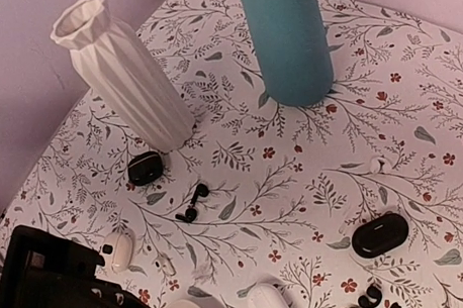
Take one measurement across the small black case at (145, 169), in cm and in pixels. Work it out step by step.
Actual size ~ 4.1 cm
Opposite edges: (139, 156), (151, 182)
Size in the image = sqrt((151 - 139)**2 + (182 - 156)**2) = 29 px
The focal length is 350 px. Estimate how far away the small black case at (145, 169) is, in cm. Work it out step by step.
Distance = focal length * actual size / size in the image = 350 * 4.1 / 29 = 49.5 cm
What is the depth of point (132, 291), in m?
0.41
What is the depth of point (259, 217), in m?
0.42
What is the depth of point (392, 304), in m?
0.33
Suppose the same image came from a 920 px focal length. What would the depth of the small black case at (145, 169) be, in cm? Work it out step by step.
Distance = focal length * actual size / size in the image = 920 * 4.1 / 29 = 130.1 cm
